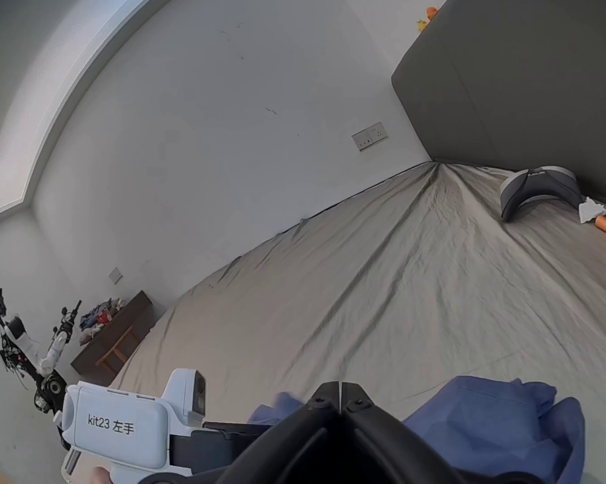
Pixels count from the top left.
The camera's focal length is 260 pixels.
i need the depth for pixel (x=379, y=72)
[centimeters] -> 118.2 centimeters
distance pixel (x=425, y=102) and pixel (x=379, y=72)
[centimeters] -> 47.8 centimeters
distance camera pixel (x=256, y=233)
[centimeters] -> 160.3 centimeters
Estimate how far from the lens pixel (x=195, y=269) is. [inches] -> 69.0 inches
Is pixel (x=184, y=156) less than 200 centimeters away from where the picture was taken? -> yes
